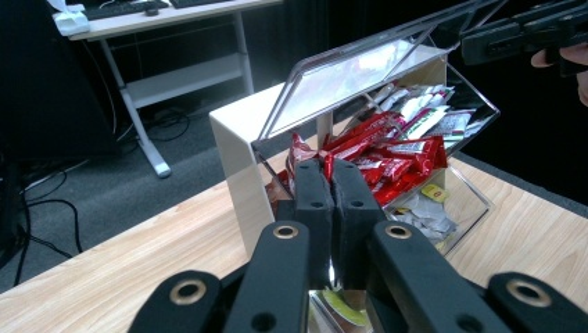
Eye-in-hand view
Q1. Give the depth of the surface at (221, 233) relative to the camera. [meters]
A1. Roughly 0.469 meters from the viewpoint.

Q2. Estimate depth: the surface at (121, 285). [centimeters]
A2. That's 40.7 centimeters.

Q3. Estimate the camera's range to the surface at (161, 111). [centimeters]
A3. The surface at (161, 111) sits about 210.3 centimeters away.

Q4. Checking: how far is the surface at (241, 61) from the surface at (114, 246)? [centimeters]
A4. Around 167.8 centimeters, point to point.

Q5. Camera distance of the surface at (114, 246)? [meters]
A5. 0.458 meters, roughly.

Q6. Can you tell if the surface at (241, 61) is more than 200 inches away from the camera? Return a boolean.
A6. false

